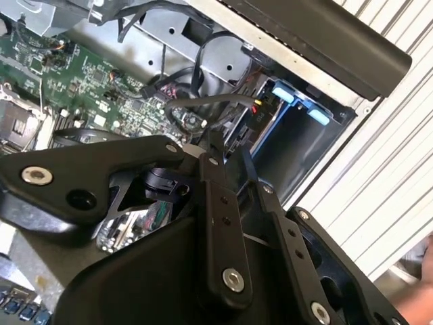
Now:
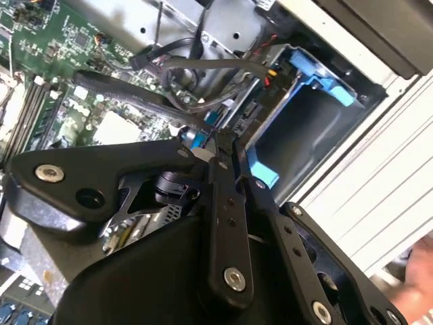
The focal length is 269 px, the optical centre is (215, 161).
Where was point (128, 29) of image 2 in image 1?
[138, 62]
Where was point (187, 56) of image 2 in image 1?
[190, 83]
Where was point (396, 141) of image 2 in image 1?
[391, 144]
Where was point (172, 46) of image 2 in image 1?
[177, 74]
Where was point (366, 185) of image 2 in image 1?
[366, 187]
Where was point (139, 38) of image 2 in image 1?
[147, 69]
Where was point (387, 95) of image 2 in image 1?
[356, 115]
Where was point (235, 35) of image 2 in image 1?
[229, 67]
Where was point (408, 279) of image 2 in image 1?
[424, 276]
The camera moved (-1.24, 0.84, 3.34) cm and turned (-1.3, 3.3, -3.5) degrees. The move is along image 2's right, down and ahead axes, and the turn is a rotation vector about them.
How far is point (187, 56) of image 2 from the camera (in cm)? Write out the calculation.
Same point in image 1: (190, 83)
Lens distortion: small
Corrected for the turn = (190, 83) rotated by (1.3, -3.3, 3.5) degrees = (179, 74)
Shift in y = 74 − 56 = 18 px
Pixels from centre = 74 − 161 = -87 px
Depth = (focal length × move down − pixels from centre × move ahead) / shift = (269 × 0.84 − (-87) × 3.34) / 18 = (225.96 − (-290.58)) / 18 = 516.54 / 18 = 28.7 cm
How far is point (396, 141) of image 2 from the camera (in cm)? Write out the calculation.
Same point in image 1: (391, 144)
Lens distortion: small
Corrected for the turn = (391, 144) rotated by (1.3, -3.3, 3.5) degrees = (371, 149)
Shift in x = 371 − 396 = -25 px
Pixels from centre = 371 − 215 = 156 px
Depth = (focal length × move right − pixels from centre × move ahead) / shift = (269 × (-1.24) − 156 × 3.34) / (-25) = (-333.56 − 521.04) / (-25) = -854.6 / (-25) = 34.2 cm
